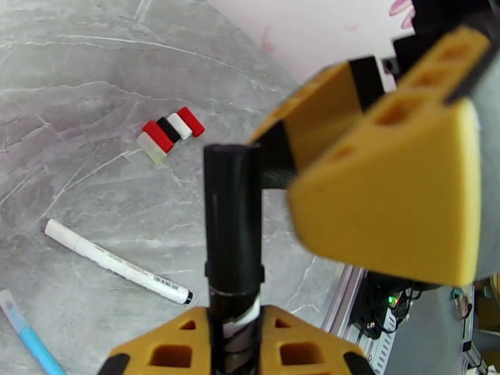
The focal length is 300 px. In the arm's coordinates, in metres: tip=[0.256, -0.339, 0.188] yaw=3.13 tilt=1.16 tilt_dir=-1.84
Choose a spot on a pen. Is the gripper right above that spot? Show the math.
Pen: at (237, 316)
Spot straight below the gripper: (245, 318)
Error right in the picture ~ -0.011 m
Error up in the picture ~ -0.001 m
Picture right, in the arm's axes = (cos(yaw), sin(yaw)) = (cos(3.13), sin(3.13)) = (-1.000, 0.012)
Picture up, in the arm's axes = (-sin(yaw), cos(yaw)) = (-0.012, -1.000)
Move = error right * picture right + error up * picture up = -0.011 * (-1.000, 0.012) + (-0.001) * (-0.012, -1.000) = (0.011, 0.001) m
Target = tip + move = (0.256, -0.339) + (0.011, 0.001) = (0.267, -0.338) m
Length of the move = sqrt(0.011**2 + 0.001**2) = 0.011 m
Lined up (within 0.02 m)? 0.011 < 0.02, so yes
